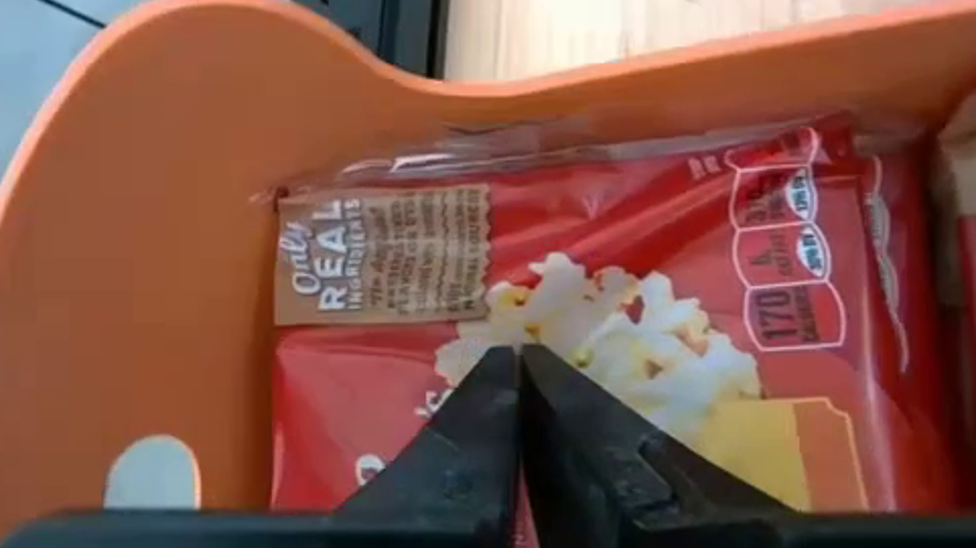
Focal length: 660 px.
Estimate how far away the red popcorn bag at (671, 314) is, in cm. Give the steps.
Actual size ≈ 11.1 cm
Edges: (276, 314), (889, 314)
Size in the image = 889 − 276 = 613 px
Distance from the camera = focal length × actual size ÷ size in the image = 660 × 11.1 ÷ 613 = 12.0 cm
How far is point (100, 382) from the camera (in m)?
0.111
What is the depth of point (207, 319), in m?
0.127
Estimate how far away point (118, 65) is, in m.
0.096
